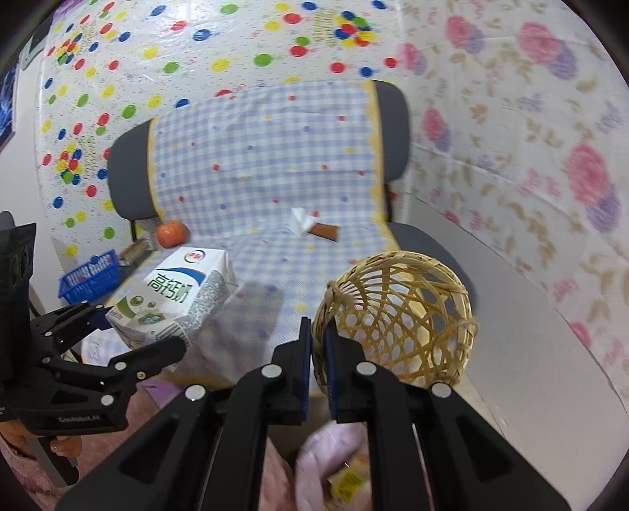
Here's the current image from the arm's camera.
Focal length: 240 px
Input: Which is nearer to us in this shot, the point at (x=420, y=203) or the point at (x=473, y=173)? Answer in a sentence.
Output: Of the point at (x=420, y=203) and the point at (x=473, y=173), the camera is closer to the point at (x=473, y=173).
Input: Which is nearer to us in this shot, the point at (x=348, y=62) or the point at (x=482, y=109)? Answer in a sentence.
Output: Of the point at (x=348, y=62) and the point at (x=482, y=109), the camera is closer to the point at (x=482, y=109).
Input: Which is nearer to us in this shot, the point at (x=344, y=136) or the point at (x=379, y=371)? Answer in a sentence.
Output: Of the point at (x=344, y=136) and the point at (x=379, y=371), the camera is closer to the point at (x=379, y=371).
